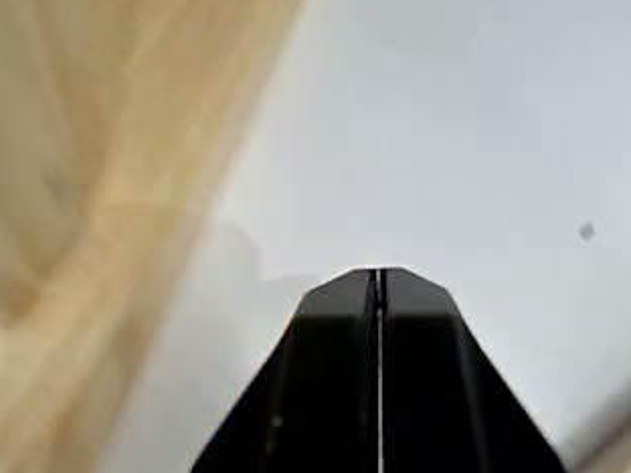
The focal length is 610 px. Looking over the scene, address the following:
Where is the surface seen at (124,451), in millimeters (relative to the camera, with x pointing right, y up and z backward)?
(-35, -40, -119)

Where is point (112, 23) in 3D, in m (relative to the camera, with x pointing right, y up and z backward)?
(-0.045, 0.048, -0.146)

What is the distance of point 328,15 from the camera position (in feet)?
0.594

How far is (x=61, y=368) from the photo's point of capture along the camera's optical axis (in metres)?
0.114

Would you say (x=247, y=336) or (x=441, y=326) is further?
(x=247, y=336)

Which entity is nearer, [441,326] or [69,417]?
[441,326]

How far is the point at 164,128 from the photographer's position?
13.4 centimetres

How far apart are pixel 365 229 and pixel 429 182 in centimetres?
2.2

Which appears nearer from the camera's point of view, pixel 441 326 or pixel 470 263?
pixel 441 326

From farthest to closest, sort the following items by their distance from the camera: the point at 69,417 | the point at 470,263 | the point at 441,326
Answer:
the point at 470,263, the point at 69,417, the point at 441,326

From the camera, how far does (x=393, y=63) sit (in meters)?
0.173

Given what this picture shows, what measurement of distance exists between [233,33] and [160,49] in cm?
1.7

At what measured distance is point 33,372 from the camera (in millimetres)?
114

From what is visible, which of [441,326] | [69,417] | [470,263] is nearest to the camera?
[441,326]

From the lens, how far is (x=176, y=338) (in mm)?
130

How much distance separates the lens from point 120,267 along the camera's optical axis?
123mm

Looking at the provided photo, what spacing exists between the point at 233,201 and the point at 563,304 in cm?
8.2

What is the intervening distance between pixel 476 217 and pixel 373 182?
0.089 feet

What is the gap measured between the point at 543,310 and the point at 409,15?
99 mm

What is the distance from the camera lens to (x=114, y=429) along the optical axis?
122 millimetres

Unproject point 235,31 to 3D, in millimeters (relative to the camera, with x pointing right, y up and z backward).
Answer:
(-18, 48, -148)

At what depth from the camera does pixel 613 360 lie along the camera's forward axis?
0.134 meters
